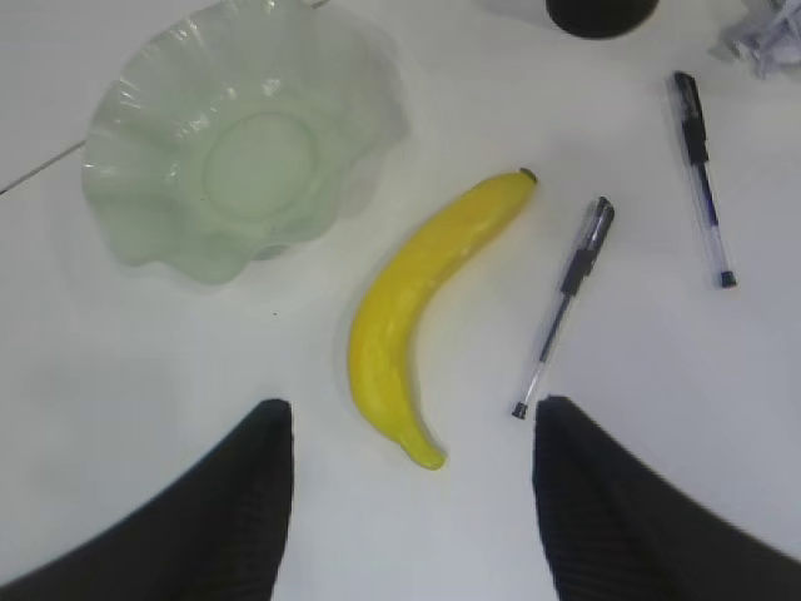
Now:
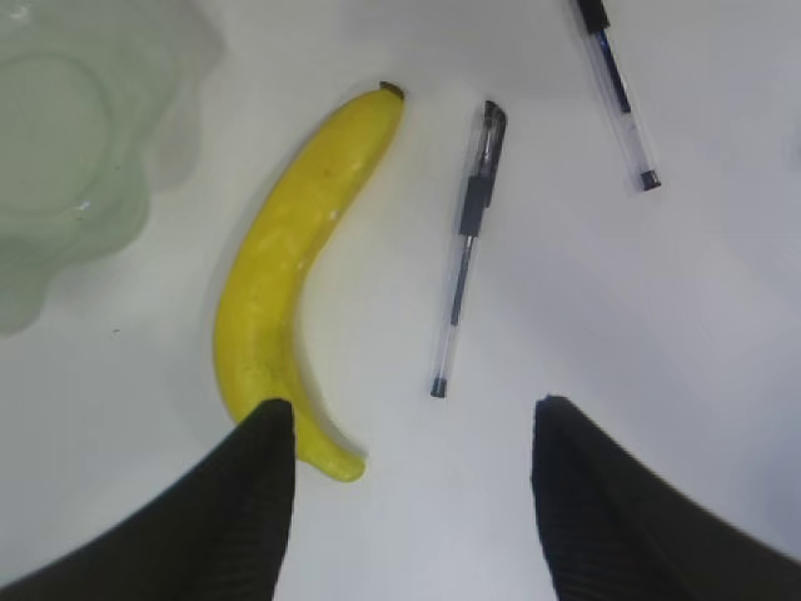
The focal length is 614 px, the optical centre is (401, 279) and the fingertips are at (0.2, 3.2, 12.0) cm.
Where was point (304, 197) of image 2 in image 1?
[448, 234]
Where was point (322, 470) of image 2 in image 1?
[409, 454]
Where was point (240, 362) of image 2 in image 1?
[368, 345]
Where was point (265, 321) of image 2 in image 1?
[397, 318]
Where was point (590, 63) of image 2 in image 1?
[689, 185]
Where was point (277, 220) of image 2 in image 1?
[423, 246]
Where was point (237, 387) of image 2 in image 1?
[360, 366]
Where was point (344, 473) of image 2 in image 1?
[427, 462]
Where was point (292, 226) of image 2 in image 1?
[433, 252]
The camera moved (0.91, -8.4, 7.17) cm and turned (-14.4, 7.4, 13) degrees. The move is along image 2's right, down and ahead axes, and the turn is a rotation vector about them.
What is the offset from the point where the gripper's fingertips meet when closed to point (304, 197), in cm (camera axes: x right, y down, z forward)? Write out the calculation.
In image 1: (448, 234)
Lens distortion: small
Corrected for the turn = (448, 234) rotated by (14.4, -7.4, -13) degrees = (339, 73)
Parallax in y = 73 − 197 = -124 px
Pixels from centre = 73 − 279 = -206 px
Depth = (focal length × move down − pixels from centre × move ahead) ÷ parallax = (614 × (-8.4) − (-206) × 7.17) ÷ (-124) = (-5157.6 − (-1477.02)) ÷ (-124) = -3680.58 ÷ (-124) = 29.7 cm
Right of the camera = (x − centre x) × depth ÷ focal length = (304 − 401) × 29.7 ÷ 614 = -4.7 cm
Down from the camera = (y − centre y) × depth ÷ focal length = (197 − 279) × 29.7 ÷ 614 = -4.0 cm
Offset = (right, down, depth) − fingertips = (-4.7, -4.0, 29.7) − (0.2, 3.2, 12.0) = (-4.9, -7.2, 17.7) cm
Is that point where the fingertips would close? no
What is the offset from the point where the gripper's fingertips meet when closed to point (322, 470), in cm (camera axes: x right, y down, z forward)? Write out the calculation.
In image 1: (409, 454)
Lens distortion: small
Corrected for the turn = (409, 454) rotated by (14.4, -7.4, -13) degrees = (352, 299)
Parallax in y = 299 − 470 = -171 px
Pixels from centre = 299 − 279 = 20 px
Depth = (focal length × move down − pixels from centre × move ahead) ÷ parallax = (614 × (-8.4) − 20 × 7.17) ÷ (-171) = (-5157.6 − 143.4) ÷ (-171) = -5301 ÷ (-171) = 31.0 cm
Right of the camera = (x − centre x) × depth ÷ focal length = (322 − 401) × 31.0 ÷ 614 = -4.0 cm
Down from the camera = (y − centre y) × depth ÷ focal length = (470 − 279) × 31.0 ÷ 614 = 9.6 cm
Offset = (right, down, depth) − fingertips = (-4.0, 9.6, 31.0) − (0.2, 3.2, 12.0) = (-4.2, 6.4, 19.0) cm
Is that point where the fingertips would close? no
